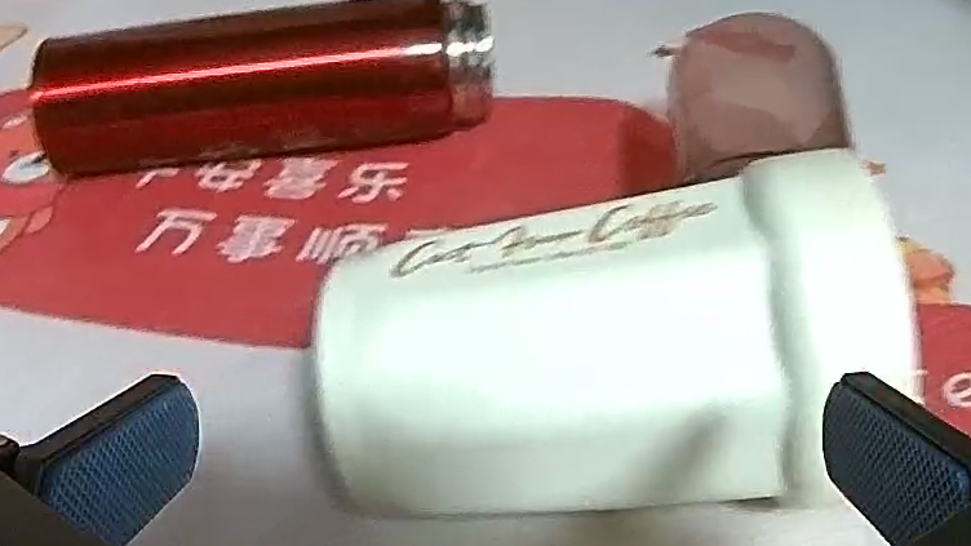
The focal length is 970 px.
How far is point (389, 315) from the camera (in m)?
0.219
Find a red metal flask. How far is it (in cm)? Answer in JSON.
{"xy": [260, 100], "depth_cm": 39.4}
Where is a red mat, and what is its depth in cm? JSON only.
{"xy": [247, 274], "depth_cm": 34.7}
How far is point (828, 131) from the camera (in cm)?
29.9
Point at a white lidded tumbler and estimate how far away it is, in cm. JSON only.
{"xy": [595, 364], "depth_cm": 20.7}
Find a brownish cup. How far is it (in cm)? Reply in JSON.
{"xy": [757, 106], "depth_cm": 32.4}
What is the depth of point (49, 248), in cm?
36.5
